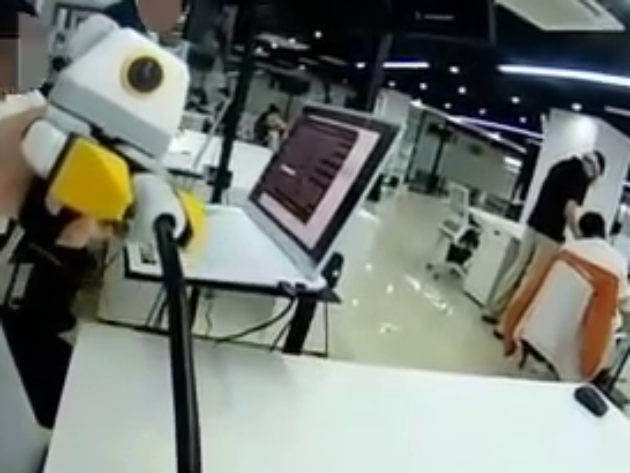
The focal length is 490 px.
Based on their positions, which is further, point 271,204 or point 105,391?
point 271,204

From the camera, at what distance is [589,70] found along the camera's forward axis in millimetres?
4221

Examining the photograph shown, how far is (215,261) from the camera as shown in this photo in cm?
64.4

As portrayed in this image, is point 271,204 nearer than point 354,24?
No

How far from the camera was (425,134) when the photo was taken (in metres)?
5.470

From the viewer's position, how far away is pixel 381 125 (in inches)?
26.28

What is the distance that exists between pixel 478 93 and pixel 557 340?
12.343 ft

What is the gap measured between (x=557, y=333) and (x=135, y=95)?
102.69 inches

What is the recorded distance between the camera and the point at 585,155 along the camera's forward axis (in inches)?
128.41

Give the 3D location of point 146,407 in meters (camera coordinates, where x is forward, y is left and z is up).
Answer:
(0.520, 0.192, -0.201)

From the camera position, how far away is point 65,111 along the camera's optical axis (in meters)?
0.242

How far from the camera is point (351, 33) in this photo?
0.673 m

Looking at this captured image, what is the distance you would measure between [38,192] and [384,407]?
1.918 feet

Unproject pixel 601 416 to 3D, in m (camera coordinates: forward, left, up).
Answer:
(0.898, -0.666, -0.368)

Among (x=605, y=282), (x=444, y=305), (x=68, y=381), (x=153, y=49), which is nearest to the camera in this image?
(x=153, y=49)

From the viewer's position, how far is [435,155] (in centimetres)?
547.1

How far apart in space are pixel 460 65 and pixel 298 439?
5.441m
